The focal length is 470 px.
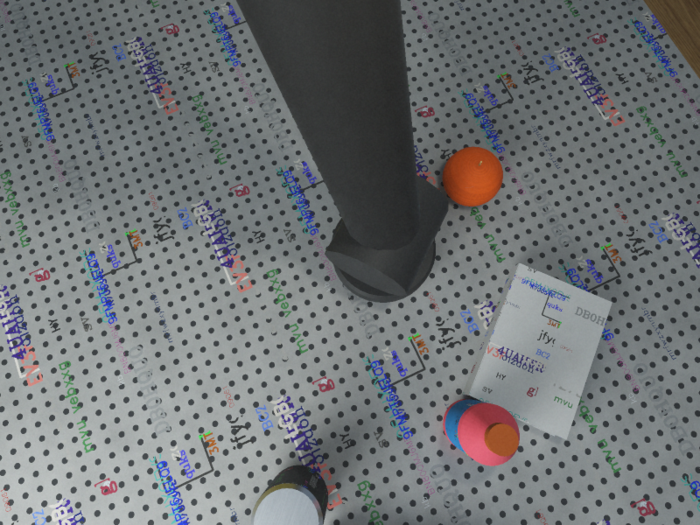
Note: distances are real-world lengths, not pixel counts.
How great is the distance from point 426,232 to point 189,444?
399 mm

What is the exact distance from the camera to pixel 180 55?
2.406 feet

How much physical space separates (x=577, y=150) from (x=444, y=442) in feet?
1.489

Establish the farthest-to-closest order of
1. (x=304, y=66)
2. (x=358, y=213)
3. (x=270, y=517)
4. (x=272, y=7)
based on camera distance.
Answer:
(x=270, y=517)
(x=358, y=213)
(x=304, y=66)
(x=272, y=7)

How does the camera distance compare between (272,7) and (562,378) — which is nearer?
(272,7)

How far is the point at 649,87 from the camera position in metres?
0.714

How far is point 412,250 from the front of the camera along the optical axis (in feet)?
1.689

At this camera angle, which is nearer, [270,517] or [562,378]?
[270,517]

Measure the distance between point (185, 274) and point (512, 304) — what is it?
0.438 metres

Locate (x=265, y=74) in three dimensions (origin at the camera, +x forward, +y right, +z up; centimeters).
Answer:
(72.4, -12.9, 28.6)

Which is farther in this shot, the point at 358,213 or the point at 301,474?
the point at 301,474

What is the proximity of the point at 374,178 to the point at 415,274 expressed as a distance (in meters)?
0.207

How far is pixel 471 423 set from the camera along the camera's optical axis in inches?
19.59

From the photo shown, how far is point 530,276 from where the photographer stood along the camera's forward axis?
613mm

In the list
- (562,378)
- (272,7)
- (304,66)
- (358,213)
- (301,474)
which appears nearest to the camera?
(272,7)

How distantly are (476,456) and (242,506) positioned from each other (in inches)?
11.67

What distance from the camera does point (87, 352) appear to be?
631mm

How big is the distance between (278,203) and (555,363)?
16.61 inches

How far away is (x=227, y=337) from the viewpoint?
63.3cm

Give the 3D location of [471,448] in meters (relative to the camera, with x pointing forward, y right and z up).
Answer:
(0.494, 0.126, -0.194)

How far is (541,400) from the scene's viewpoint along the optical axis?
57.7cm

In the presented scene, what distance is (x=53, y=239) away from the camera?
2.188ft

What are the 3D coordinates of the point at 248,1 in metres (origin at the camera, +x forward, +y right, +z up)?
(0.213, -0.045, 0.117)
